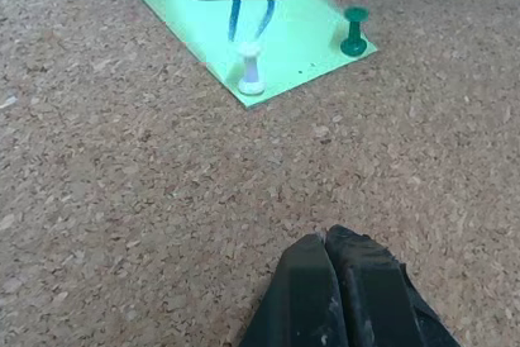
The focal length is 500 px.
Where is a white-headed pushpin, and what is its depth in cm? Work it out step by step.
Position in the image: (252, 84)
Edges: (251, 42), (251, 95)
Size in the image = 95 - 42 = 53 px
Real size: about 1.4 cm
Depth = focal length * real size / size in the image = 500 * 1.4 / 53 = 13.2 cm
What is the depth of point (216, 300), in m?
0.10
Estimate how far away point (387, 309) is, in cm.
6.9
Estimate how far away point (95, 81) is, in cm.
12.9
